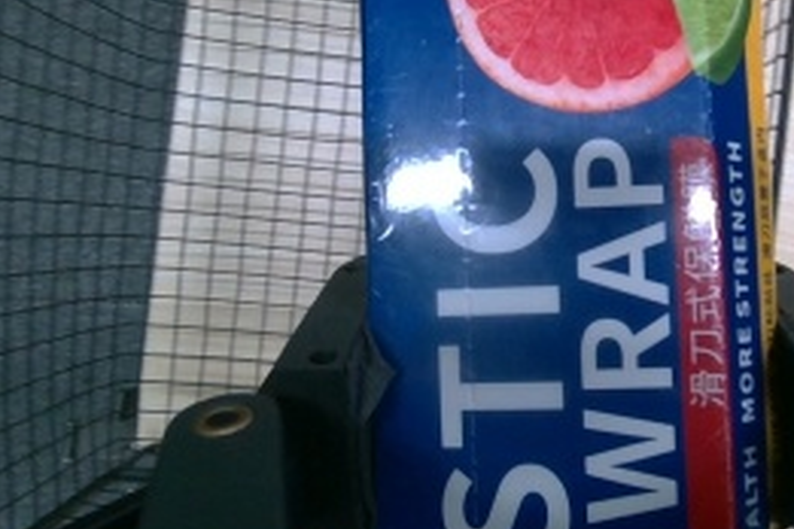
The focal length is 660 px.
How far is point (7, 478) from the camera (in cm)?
84.3
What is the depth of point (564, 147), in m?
0.079
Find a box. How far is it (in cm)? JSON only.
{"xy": [570, 266], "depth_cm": 7.8}
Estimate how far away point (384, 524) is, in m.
0.078
